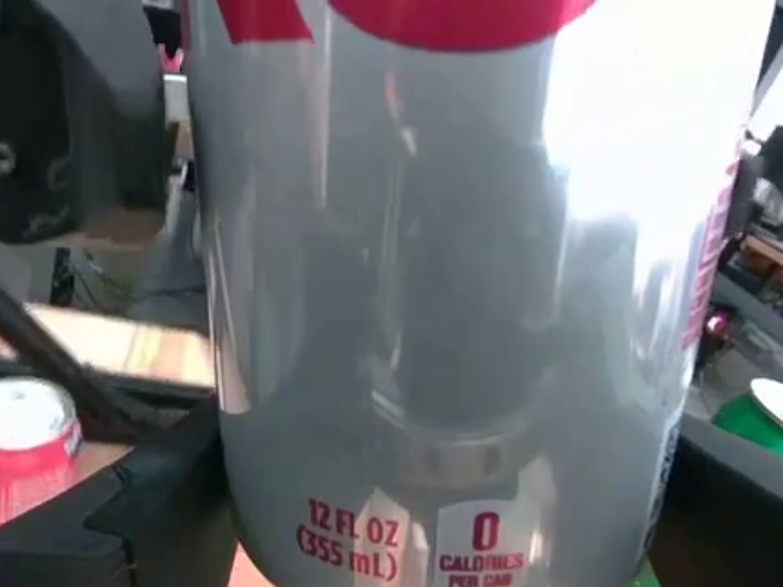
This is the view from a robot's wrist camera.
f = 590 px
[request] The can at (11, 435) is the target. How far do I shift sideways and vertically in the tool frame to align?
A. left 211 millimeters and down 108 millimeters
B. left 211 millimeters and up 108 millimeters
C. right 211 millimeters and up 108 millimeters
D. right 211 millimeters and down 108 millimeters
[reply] A
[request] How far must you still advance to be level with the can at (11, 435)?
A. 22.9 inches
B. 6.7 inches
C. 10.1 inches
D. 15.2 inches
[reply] B
